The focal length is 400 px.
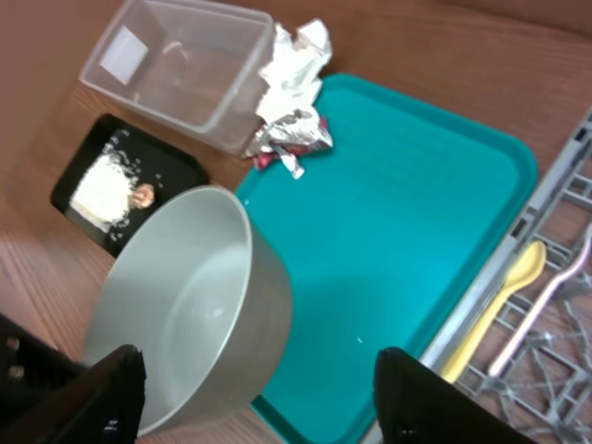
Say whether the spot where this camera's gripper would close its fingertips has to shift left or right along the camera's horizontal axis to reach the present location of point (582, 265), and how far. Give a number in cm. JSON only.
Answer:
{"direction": "right", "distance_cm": 25.0}

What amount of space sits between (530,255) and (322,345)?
0.229 metres

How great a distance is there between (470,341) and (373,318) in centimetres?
10.3

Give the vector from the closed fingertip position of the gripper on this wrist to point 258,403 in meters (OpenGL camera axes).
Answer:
(-0.035, -0.176, -0.366)

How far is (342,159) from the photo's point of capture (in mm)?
527

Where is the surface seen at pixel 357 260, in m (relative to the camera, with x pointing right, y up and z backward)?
(0.070, -0.046, -0.480)

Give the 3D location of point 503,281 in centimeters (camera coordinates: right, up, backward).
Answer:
(18.9, -5.5, -38.5)

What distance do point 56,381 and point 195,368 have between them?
0.066 meters

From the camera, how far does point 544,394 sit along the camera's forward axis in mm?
375

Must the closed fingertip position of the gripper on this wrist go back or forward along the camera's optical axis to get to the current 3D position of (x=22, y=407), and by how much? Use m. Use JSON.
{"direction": "forward", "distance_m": 0.036}

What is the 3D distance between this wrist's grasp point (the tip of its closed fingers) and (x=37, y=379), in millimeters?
125

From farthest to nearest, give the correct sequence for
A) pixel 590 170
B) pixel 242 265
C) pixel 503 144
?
pixel 503 144 > pixel 590 170 > pixel 242 265

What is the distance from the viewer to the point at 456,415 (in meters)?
0.064

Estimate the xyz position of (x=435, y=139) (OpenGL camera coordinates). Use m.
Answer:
(0.165, 0.098, -0.492)

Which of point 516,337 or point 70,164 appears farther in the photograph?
point 70,164

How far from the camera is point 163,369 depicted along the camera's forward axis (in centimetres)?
21.0

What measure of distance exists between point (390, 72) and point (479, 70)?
10.7cm

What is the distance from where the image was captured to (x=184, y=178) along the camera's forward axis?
61.1 centimetres

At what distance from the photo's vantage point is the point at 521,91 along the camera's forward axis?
0.481 metres

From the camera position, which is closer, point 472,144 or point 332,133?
point 472,144

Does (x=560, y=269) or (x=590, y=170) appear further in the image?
(x=590, y=170)

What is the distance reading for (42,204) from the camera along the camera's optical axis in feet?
2.372

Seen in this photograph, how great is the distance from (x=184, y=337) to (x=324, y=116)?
41.0cm

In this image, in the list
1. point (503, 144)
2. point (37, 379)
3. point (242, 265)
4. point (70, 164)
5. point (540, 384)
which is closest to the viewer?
point (37, 379)

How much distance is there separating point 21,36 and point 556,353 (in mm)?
930

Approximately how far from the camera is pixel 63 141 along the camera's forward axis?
0.758 metres

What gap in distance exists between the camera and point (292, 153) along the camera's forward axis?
1.775 feet
